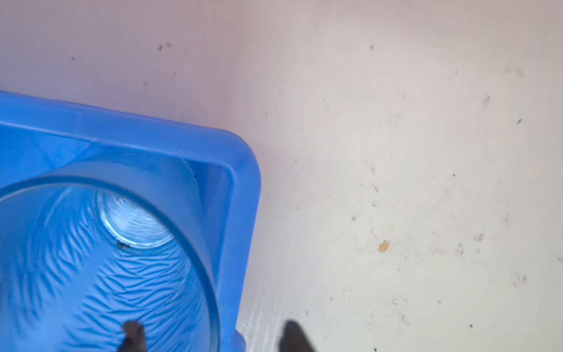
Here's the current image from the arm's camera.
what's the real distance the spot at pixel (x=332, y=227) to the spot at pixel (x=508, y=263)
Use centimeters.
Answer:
Straight-line distance, the spot at pixel (x=332, y=227) to the spot at pixel (x=508, y=263): 12.0 centimeters.
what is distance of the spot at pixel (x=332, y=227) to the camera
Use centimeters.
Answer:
The spot at pixel (x=332, y=227) appears at a camera distance of 27.7 centimeters.
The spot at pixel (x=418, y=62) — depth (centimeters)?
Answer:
The spot at pixel (x=418, y=62) has a depth from the camera of 27.0 centimeters.
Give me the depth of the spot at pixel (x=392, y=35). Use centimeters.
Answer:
From the lens, the spot at pixel (x=392, y=35) is about 26.3 centimeters away.
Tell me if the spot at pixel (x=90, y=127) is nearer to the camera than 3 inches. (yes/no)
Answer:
No
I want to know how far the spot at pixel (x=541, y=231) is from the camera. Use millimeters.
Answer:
The z-distance from the camera to the spot at pixel (x=541, y=231) is 308 millimeters.
